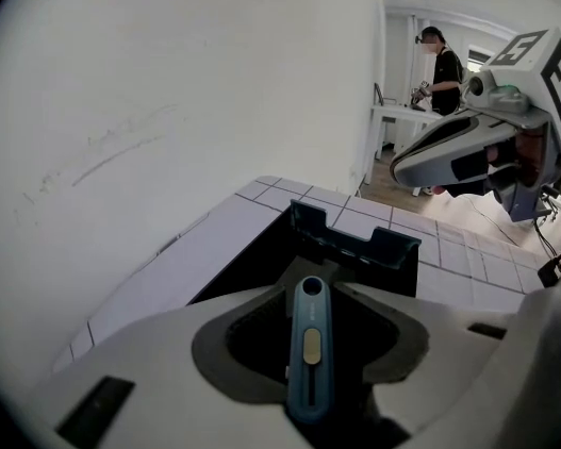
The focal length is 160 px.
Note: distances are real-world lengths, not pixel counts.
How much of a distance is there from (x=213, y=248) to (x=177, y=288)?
0.061 metres

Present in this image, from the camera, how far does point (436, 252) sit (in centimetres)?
13.6

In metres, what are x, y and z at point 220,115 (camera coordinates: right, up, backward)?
(-0.093, 0.157, -0.203)

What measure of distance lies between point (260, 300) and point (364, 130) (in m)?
1.223

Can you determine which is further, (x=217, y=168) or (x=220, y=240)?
(x=217, y=168)

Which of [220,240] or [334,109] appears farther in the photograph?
[334,109]

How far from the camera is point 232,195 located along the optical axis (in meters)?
0.274

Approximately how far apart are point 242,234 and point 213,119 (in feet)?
0.549

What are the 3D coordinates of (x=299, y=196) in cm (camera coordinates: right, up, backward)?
(3.0, 4.5, -25.0)

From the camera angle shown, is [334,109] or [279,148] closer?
[279,148]

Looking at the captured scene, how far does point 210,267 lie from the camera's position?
0.575 feet

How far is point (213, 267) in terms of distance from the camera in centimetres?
17.5

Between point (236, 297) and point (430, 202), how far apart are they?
1754mm

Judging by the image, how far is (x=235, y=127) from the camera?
0.752 feet

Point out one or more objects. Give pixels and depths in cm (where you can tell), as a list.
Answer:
- blue utility knife (308, 347)
- open black box (256, 271): 14.4 cm
- person (444, 70)

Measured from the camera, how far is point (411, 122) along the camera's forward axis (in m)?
1.375

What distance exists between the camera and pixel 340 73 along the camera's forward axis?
1.349 ft

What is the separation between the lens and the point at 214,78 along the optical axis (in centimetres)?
16.7
